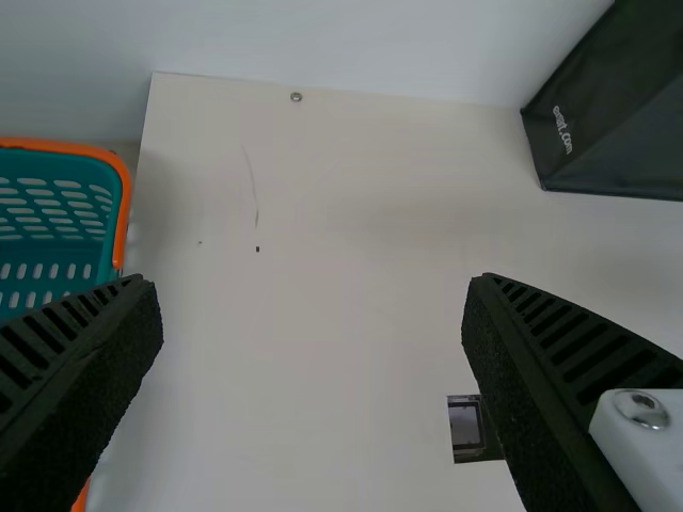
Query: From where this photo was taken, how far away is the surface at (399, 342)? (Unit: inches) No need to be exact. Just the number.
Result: 16
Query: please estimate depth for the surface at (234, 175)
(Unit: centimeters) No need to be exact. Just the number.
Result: 45
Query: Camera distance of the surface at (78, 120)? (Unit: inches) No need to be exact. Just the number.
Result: 21
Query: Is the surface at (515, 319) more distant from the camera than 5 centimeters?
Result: Yep.
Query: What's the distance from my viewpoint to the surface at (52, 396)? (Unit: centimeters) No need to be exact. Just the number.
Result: 7
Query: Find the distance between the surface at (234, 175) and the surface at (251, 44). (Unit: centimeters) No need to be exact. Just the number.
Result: 15
